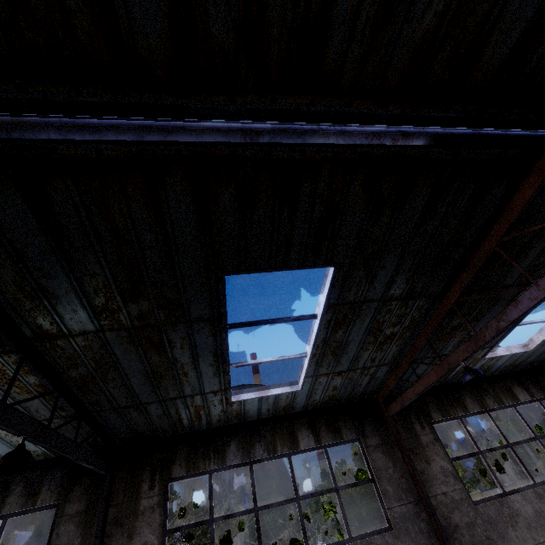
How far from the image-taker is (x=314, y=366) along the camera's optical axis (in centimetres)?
689

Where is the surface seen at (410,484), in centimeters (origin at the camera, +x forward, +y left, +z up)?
(752, -379, -586)

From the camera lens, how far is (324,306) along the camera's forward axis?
532 centimetres

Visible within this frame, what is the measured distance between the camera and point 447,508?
23.7 ft

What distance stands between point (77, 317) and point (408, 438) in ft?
30.7

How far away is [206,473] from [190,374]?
11.3ft

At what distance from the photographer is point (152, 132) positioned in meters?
2.65

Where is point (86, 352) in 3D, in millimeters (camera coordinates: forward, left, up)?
(4863, 3321, -1436)

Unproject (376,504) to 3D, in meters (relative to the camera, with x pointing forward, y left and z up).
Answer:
(22.52, -8.62, -19.17)

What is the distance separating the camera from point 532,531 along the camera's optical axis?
7.07 m

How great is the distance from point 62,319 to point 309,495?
7314mm

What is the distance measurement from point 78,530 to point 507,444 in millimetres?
12037

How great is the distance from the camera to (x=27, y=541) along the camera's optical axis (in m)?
66.4

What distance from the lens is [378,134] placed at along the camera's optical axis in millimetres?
3107

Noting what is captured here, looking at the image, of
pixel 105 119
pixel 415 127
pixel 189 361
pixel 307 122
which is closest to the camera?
pixel 105 119

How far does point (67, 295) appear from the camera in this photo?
3.98 metres

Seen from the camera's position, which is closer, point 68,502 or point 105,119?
point 105,119

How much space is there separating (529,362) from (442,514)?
21.1 feet

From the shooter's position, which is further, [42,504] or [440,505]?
[440,505]

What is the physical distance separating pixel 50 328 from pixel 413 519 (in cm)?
940

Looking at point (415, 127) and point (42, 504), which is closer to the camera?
point (415, 127)

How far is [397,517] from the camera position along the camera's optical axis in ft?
23.0

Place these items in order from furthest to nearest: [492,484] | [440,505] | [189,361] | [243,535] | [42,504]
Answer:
[492,484] > [243,535] > [440,505] > [42,504] > [189,361]
